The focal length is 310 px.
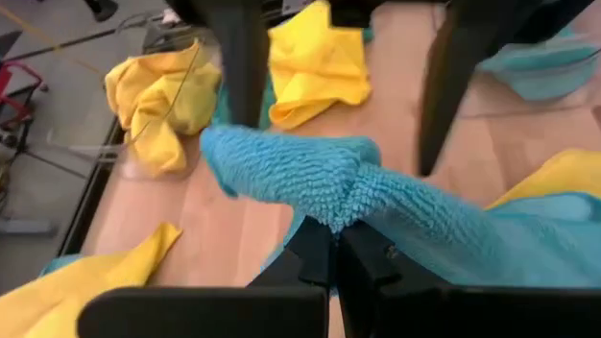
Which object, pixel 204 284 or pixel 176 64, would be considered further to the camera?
pixel 176 64

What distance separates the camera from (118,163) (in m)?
0.503

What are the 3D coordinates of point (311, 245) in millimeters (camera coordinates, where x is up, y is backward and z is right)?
(-18, -75, 3)

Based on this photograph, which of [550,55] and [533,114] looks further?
[533,114]

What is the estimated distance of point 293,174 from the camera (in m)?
0.098

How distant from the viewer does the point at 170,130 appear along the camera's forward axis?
1.381 ft

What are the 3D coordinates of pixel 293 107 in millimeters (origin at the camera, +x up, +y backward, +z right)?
(78, -392, -9)

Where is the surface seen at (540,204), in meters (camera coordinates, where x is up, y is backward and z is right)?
(-0.028, -0.247, 0.193)

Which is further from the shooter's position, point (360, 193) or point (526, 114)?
point (526, 114)

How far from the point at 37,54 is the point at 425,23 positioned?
401.8cm

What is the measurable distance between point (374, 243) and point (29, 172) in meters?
2.866

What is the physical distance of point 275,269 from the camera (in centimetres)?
6.4

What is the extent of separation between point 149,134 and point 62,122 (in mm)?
2532

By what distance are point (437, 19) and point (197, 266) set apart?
0.456m

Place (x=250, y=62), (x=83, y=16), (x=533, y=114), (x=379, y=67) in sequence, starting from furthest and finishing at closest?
(x=83, y=16), (x=379, y=67), (x=533, y=114), (x=250, y=62)

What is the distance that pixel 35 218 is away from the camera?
190.6cm

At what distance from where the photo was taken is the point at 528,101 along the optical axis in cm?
33.0

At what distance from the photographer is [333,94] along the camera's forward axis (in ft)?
1.297

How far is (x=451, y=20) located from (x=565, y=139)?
0.283 metres

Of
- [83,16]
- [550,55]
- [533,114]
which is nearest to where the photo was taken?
[550,55]

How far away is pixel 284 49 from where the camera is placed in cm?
41.6

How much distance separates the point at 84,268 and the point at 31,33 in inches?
175.06

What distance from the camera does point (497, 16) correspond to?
0.106m
